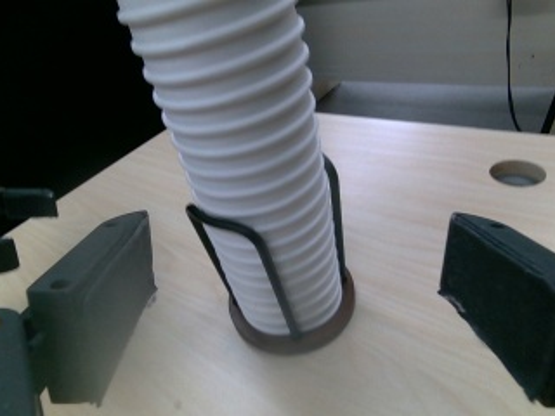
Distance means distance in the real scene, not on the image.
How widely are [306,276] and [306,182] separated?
0.227ft

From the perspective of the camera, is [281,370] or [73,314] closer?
[73,314]

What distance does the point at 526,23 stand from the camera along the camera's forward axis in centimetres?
128.5

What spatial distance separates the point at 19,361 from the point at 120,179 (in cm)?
56.1

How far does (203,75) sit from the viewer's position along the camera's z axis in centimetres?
17.1

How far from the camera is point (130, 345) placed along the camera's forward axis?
0.320 metres

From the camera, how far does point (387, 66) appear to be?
64.88 inches

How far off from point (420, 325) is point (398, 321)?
0.016m

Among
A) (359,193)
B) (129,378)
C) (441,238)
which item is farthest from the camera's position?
(359,193)

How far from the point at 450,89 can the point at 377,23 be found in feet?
1.450

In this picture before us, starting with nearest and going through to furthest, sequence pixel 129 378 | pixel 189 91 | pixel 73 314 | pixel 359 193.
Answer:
pixel 73 314 < pixel 189 91 < pixel 129 378 < pixel 359 193

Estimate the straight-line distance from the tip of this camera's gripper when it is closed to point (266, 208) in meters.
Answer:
0.102

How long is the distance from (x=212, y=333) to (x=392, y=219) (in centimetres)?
20.5

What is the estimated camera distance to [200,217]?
23.0 cm

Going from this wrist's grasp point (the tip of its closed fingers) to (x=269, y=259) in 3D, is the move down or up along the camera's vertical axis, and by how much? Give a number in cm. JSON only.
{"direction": "down", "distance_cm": 2.5}

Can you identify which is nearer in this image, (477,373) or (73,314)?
(73,314)

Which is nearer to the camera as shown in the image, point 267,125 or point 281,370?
point 267,125

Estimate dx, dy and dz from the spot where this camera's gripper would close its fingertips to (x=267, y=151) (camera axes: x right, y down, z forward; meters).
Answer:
(-0.010, -0.036, 0.085)

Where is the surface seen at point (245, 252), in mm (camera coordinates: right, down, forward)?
(-20, 27, 234)

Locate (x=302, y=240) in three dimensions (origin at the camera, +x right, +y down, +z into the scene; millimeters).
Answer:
(15, 20, 238)

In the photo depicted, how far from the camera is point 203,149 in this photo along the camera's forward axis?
0.195m

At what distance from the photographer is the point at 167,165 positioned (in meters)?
0.573

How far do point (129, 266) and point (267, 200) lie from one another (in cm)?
13.6

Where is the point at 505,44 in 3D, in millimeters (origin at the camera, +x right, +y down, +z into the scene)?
(800, -577, 1347)

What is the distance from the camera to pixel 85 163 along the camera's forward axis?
1.313 m

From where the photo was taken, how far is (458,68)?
1.484 meters

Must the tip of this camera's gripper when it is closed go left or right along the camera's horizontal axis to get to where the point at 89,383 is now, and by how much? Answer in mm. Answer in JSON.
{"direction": "left", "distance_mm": 40}
